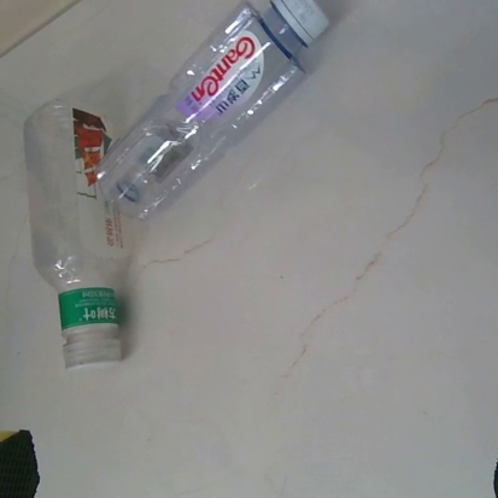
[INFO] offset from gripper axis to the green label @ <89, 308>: 126 millimetres left, then 93 millimetres down
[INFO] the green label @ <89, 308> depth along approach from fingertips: 226 millimetres
